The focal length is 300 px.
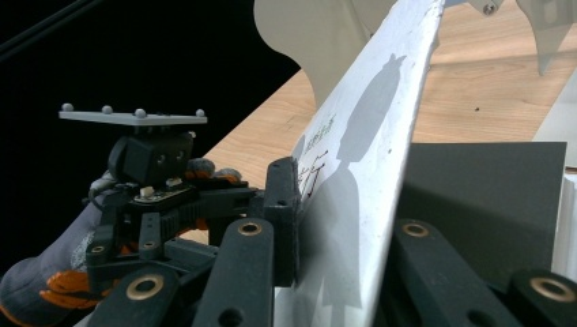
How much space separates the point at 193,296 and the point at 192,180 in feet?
0.577

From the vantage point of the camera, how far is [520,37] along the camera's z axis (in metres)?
0.295

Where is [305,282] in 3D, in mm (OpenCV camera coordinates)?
(5, 34, 84)

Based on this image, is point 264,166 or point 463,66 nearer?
point 463,66

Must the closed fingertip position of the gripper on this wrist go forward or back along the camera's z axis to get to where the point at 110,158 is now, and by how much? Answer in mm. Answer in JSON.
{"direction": "forward", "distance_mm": 76}

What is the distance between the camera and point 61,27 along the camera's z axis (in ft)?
2.280

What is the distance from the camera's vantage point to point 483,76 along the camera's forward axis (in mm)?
280

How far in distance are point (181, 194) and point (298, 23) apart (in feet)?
0.866

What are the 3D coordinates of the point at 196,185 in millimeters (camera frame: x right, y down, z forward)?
(-69, 17, 224)

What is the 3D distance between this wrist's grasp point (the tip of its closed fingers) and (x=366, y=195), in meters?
0.039

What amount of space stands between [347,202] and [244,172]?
33.4cm

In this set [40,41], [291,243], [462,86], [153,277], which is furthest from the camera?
[40,41]

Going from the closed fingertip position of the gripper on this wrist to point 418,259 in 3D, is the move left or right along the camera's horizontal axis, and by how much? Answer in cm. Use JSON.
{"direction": "right", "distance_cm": 1.9}

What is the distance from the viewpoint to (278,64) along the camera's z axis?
935 millimetres

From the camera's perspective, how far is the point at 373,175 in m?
0.077

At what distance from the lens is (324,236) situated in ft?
0.278

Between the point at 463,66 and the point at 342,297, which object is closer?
the point at 342,297

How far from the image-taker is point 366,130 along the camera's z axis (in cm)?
9.2

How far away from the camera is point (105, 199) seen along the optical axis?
7.35 inches

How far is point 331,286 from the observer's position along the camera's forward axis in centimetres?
7.1

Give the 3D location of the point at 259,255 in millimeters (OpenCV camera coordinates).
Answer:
(-6, 20, 63)

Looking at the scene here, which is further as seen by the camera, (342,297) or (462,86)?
(462,86)

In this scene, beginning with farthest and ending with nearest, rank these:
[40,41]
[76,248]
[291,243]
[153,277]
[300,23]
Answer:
[40,41] → [300,23] → [76,248] → [291,243] → [153,277]

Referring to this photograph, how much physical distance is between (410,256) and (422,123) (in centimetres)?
24.4

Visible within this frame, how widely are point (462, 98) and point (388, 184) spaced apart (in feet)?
0.834

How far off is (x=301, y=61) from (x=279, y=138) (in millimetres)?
112

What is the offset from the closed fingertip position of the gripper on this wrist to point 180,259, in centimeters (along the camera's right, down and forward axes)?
(-6.0, 3.9, 2.8)
